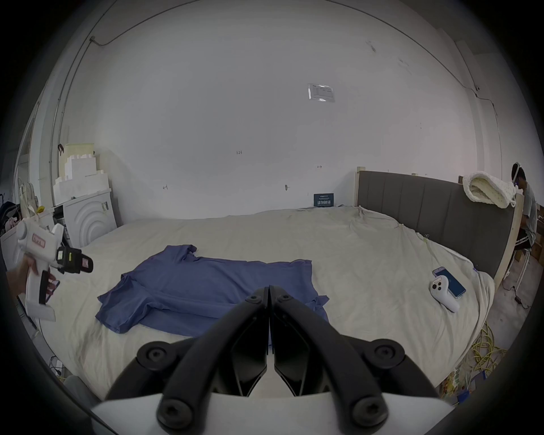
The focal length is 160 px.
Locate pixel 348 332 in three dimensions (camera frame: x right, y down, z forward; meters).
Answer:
(0.164, 0.246, 0.265)

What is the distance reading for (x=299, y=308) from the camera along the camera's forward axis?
0.075 meters

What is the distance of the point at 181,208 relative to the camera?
1175 mm

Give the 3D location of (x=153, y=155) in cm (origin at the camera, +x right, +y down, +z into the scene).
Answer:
(-97.6, -51.5, 102.8)

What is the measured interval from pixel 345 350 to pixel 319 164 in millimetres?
1275

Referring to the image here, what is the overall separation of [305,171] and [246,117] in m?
0.607

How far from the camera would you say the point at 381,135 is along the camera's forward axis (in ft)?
3.719

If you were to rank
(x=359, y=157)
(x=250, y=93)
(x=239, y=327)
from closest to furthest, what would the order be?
(x=239, y=327) → (x=250, y=93) → (x=359, y=157)

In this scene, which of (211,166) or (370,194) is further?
(211,166)

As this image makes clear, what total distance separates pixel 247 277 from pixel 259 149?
37.17 inches

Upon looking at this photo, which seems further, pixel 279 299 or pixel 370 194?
pixel 370 194

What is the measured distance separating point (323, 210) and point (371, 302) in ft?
2.708

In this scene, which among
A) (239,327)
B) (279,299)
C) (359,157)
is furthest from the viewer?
(359,157)

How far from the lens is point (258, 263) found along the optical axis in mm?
537

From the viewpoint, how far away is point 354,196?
124.7cm

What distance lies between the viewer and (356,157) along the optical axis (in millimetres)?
1181

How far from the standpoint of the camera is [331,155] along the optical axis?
1165mm

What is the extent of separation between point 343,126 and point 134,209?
1.974m

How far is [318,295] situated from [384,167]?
56.37 inches

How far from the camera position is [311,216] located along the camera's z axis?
3.309ft

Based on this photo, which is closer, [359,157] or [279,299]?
[279,299]

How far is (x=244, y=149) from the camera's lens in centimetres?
110.2

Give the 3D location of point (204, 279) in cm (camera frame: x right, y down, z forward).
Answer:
(-20.7, 19.0, 44.7)
